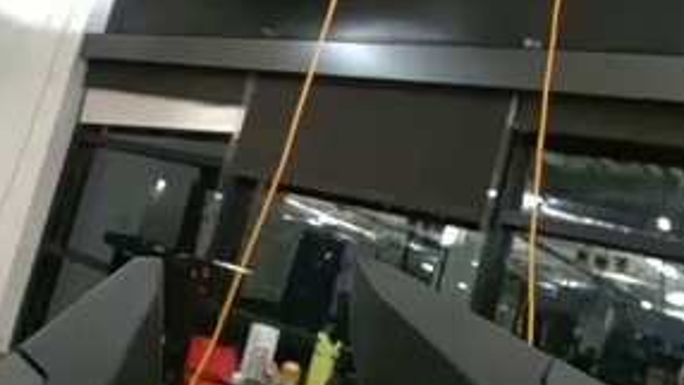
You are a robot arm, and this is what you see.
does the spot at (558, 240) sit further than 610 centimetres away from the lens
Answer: No.
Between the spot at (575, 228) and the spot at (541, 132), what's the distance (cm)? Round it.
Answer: 35 centimetres.
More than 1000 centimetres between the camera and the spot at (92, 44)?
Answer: No.
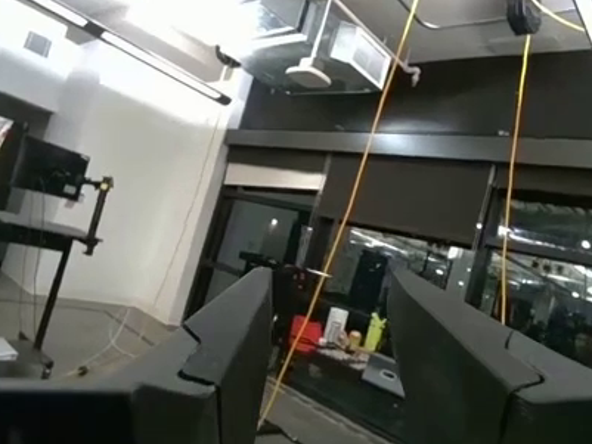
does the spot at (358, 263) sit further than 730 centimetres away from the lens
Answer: No.
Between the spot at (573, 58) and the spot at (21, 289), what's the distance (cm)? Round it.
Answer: 403 centimetres.
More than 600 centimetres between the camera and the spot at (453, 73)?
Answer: No.
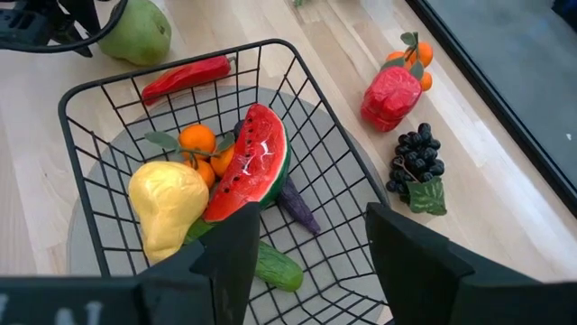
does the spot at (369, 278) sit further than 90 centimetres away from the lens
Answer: No.
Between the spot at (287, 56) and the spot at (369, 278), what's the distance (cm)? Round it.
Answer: 34 centimetres.
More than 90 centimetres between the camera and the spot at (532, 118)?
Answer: Yes.
